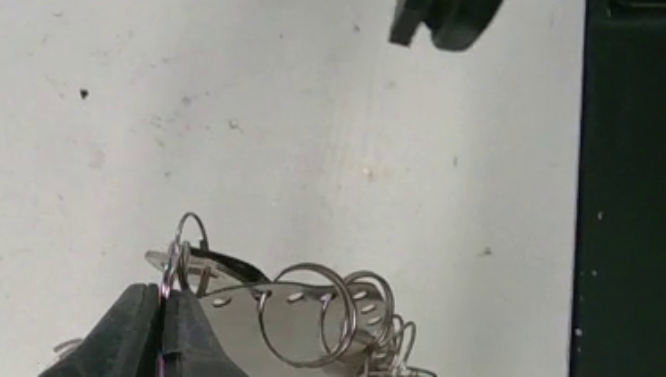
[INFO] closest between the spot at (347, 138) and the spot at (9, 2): the spot at (347, 138)
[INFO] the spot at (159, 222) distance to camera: 41.0 cm
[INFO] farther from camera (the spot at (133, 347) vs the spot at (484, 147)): the spot at (484, 147)
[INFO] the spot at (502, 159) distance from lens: 40.7 cm
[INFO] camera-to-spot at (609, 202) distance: 38.8 cm
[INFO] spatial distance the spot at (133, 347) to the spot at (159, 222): 31.2 cm
